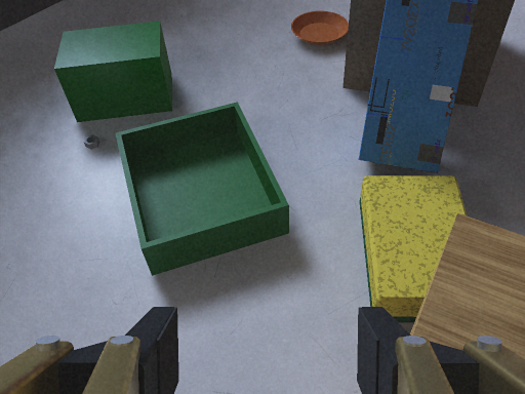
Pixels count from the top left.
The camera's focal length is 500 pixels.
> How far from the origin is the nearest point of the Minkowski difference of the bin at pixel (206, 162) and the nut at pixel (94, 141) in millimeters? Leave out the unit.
29
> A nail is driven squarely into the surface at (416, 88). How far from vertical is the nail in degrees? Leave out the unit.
60
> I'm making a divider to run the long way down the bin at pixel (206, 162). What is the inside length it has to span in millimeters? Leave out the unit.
96
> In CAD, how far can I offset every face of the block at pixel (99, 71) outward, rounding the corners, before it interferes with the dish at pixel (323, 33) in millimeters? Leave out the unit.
114
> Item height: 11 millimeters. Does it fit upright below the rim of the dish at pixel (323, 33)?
No.
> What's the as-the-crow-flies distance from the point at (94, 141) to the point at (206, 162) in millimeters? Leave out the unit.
89
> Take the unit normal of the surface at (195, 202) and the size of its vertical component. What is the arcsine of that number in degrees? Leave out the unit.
90
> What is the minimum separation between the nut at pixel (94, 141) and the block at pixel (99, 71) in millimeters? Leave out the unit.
23
